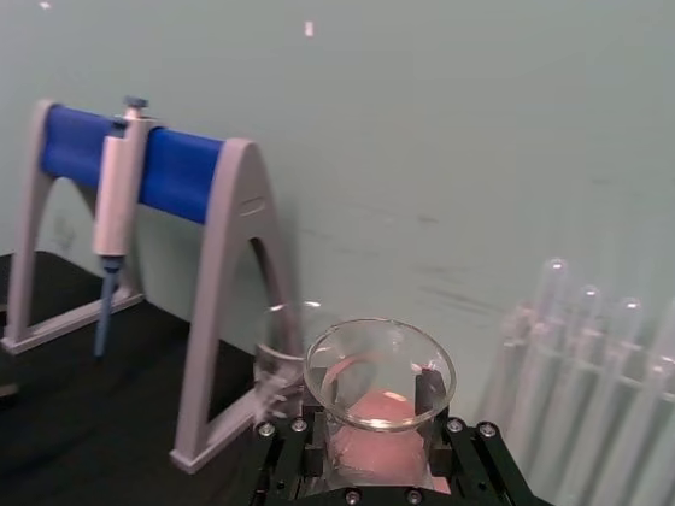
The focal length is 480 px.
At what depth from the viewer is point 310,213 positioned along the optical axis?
18.07 inches

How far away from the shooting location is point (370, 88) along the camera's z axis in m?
0.382

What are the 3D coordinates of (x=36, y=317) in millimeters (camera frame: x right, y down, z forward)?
(-387, 83, 620)

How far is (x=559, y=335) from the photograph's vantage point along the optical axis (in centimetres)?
32.9

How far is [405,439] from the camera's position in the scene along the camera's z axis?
0.136m

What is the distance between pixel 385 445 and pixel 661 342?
0.866ft

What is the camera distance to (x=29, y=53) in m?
0.662

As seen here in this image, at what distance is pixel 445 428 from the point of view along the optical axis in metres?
0.143

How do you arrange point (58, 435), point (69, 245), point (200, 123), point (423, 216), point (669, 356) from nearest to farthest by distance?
point (669, 356)
point (423, 216)
point (58, 435)
point (200, 123)
point (69, 245)

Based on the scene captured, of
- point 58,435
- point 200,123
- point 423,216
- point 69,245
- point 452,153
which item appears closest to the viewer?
point 452,153

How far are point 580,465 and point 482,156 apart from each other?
25.8 centimetres

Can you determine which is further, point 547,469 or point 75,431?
point 75,431

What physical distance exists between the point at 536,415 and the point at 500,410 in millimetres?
29

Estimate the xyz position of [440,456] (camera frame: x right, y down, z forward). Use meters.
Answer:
(0.031, 0.060, 0.141)

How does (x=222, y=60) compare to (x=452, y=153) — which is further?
(x=222, y=60)

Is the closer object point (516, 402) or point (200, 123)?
point (516, 402)

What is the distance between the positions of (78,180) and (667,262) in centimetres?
50.5

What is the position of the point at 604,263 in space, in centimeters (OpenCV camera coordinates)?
(18.4, 0.7, 32.0)

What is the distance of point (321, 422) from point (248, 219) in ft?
0.856

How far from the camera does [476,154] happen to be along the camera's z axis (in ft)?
1.145

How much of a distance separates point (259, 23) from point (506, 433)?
1.385ft

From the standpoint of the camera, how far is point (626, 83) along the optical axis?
0.924ft

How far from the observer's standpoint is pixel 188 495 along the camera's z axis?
0.391 metres
